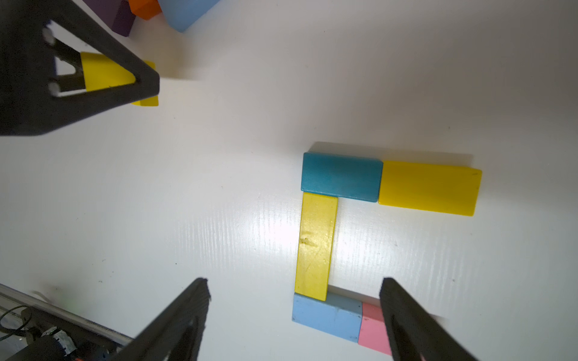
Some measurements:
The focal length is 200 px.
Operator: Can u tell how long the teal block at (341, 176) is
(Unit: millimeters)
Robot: close to 58 mm
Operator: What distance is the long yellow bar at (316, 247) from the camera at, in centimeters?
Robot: The depth is 17.1 cm.
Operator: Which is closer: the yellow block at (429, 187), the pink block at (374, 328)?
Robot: The yellow block is in front.
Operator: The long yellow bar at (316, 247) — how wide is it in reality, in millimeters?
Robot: 29 mm
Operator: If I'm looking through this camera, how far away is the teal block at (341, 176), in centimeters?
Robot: I'd estimate 15.4 cm.
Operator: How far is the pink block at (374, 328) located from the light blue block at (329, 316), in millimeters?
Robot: roughly 37 mm
